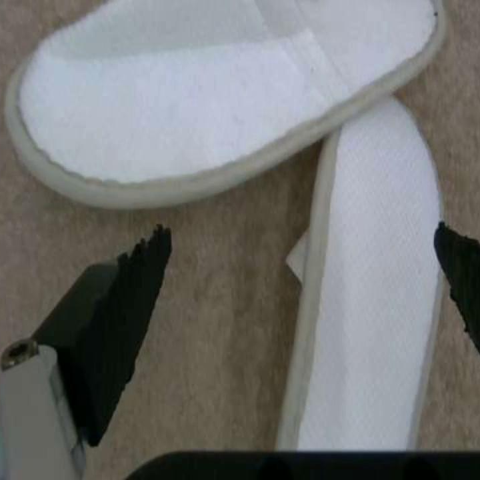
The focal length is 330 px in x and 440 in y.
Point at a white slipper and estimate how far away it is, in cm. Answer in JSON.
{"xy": [157, 102], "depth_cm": 15.9}
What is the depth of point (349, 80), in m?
0.191
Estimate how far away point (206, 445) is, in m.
0.179
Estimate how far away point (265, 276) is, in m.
0.205
